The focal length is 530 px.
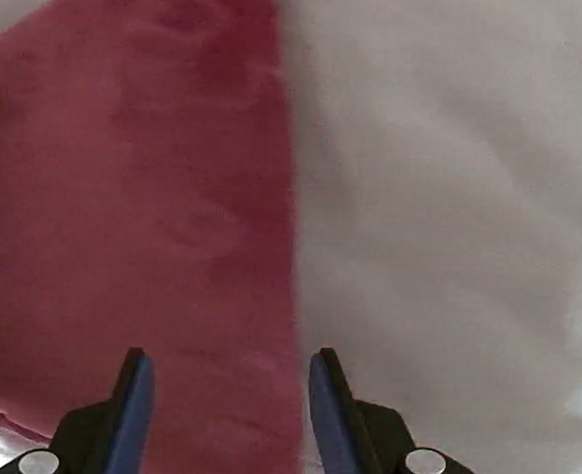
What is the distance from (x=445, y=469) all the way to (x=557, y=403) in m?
0.104

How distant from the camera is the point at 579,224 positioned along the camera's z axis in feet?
0.518

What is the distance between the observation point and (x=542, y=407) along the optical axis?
16.3cm

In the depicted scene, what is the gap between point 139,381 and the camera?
0.350 feet

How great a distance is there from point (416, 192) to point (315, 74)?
0.197 ft

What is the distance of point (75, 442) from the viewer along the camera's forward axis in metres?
0.086

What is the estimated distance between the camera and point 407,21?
18.6cm

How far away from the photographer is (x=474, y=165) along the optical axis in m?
0.173

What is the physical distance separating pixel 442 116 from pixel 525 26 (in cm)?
4.8

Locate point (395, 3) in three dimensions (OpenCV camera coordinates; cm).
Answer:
(4.2, -8.9, 18.8)

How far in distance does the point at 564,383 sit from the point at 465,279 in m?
0.051

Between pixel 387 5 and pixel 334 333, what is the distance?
0.126 meters

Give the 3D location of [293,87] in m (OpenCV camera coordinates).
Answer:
(0.002, -0.058, 0.201)

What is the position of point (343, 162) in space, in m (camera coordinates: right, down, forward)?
(0.020, -0.027, 0.192)

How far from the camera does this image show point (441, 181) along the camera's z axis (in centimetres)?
17.8

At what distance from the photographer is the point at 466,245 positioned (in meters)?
0.175

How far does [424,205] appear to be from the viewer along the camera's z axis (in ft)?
0.593

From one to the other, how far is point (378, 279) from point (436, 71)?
0.078 metres
